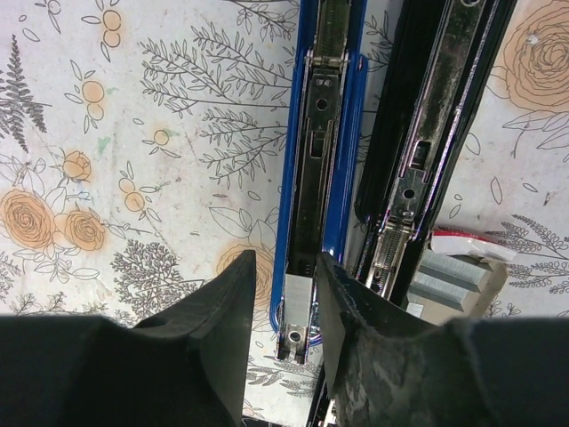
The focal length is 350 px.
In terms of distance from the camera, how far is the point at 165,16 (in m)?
0.16

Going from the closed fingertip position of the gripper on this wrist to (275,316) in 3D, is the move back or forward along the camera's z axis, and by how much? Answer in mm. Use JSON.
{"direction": "forward", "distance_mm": 31}

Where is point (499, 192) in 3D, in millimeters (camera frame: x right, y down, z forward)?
(96, -11, 157)

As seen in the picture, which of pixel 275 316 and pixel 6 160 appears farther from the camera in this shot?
pixel 6 160

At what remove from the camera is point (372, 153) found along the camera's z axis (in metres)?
0.14

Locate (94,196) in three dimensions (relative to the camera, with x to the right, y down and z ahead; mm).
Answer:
(-112, -12, 201)

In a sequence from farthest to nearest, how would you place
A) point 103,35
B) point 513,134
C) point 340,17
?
point 103,35 > point 513,134 > point 340,17

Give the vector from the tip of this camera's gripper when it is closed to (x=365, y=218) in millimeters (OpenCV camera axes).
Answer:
(34, -18, -1)

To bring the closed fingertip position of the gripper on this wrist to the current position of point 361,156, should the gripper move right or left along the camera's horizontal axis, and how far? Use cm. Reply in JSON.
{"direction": "right", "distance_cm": 3.5}

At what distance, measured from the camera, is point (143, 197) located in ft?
0.64

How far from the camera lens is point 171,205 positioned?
0.631ft

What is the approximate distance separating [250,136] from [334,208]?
56 mm

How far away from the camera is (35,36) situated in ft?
0.58

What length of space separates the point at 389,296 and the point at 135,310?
0.16 m

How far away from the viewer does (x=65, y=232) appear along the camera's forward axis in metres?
0.21

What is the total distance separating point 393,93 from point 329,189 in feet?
0.14

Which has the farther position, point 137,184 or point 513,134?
point 137,184

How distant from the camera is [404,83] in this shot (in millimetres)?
129

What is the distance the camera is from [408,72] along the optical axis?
128 mm

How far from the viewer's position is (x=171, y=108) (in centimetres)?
17.5

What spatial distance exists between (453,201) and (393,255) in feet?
0.14

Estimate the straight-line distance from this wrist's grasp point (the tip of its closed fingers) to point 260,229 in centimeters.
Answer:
4.1

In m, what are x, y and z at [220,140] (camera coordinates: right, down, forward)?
(-0.034, -0.039, 0.175)

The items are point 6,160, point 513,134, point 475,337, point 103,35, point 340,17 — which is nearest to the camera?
point 475,337

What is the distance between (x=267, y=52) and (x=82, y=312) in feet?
0.67

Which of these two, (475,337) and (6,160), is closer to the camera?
(475,337)

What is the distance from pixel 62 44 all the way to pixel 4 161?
0.08 m
